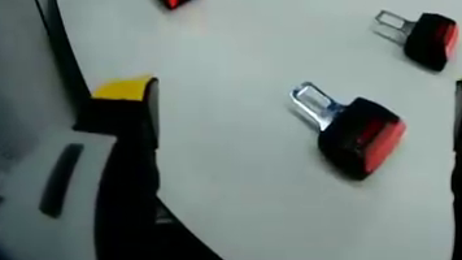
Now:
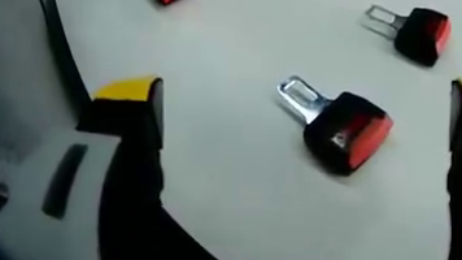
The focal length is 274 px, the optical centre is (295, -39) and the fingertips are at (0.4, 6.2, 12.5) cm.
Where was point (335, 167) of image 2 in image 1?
[349, 172]
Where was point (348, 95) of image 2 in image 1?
[362, 101]
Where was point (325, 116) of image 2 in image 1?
[339, 122]
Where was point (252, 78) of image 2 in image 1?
[260, 84]
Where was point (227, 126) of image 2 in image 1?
[239, 133]
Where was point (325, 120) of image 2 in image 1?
[339, 126]
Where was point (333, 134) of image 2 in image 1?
[350, 141]
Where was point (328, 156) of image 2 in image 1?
[343, 162]
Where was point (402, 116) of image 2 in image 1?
[413, 120]
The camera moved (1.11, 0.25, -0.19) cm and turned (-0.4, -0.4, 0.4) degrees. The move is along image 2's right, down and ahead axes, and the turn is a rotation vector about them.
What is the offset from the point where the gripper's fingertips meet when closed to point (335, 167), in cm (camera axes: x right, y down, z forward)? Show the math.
In image 1: (349, 172)
Lens distortion: too large to triangulate
Depth by eye ~ 13.9 cm
Right of the camera ~ 2.6 cm
Down from the camera ~ 13.2 cm
From the fingertips = (right, down, depth) - fingertips = (2.6, 13.2, 13.9) - (0.4, 6.2, 12.5) = (2.2, 7.0, 1.4) cm
If I closed now, would that point be between the fingertips? no
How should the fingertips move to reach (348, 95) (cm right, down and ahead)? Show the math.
In image 1: (362, 101)
Lens distortion: too large to triangulate
Depth by eye ~ 17.2 cm
Right of the camera ~ 3.7 cm
Down from the camera ~ 9.3 cm
From the fingertips = (right, down, depth) - fingertips = (3.7, 9.3, 17.2) - (0.4, 6.2, 12.5) = (3.3, 3.1, 4.7) cm
If I closed now, would that point be between the fingertips? no
